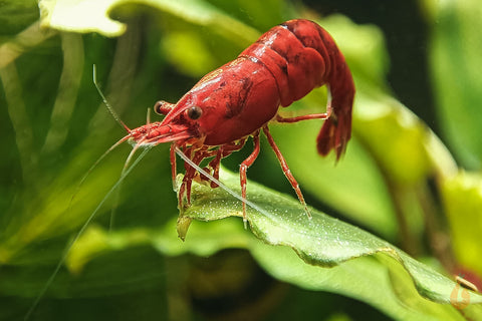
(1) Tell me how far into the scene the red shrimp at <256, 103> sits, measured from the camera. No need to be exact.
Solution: about 6 cm
